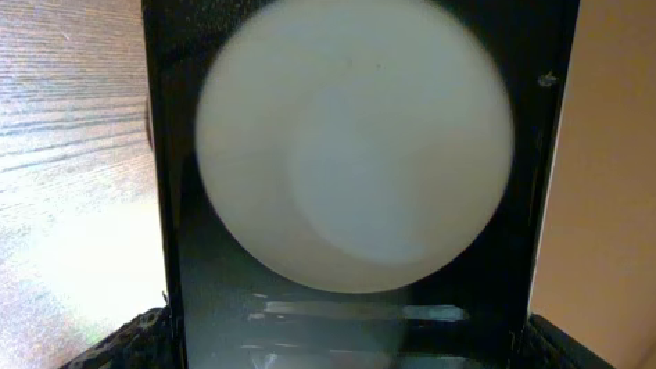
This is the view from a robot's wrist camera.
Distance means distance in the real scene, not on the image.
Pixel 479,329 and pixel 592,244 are 92.3 centimetres apart.
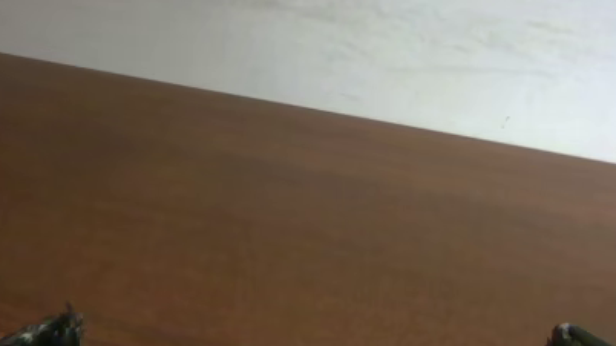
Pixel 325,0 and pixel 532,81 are 25.7 centimetres apart.
